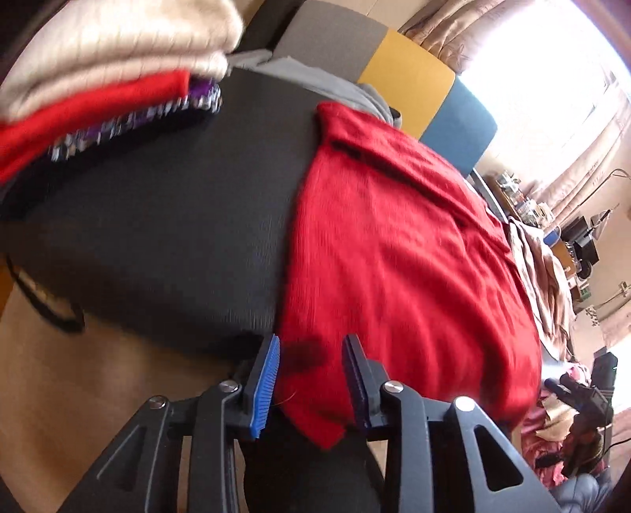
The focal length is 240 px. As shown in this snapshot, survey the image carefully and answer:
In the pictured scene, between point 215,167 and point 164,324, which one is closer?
point 164,324

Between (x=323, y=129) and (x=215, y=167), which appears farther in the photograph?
(x=323, y=129)

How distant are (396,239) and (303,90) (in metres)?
0.448

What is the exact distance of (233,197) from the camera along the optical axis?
18.0 centimetres

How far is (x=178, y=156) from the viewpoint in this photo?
17.9cm

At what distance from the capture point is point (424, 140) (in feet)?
3.027

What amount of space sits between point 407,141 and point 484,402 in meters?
0.386

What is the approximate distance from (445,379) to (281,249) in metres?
0.169

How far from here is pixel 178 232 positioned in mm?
144

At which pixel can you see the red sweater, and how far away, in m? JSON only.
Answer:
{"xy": [394, 268], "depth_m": 0.184}

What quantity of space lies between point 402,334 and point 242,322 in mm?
108

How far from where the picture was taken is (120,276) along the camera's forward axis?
11.4 centimetres

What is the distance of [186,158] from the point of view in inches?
7.11

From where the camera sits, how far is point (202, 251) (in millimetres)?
145

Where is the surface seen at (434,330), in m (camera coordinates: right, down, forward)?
(0.099, 0.044, 0.174)

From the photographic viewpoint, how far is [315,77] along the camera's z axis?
633mm

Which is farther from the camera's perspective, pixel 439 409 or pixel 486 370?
pixel 486 370

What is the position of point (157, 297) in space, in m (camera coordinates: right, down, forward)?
(-0.088, 0.013, 0.121)
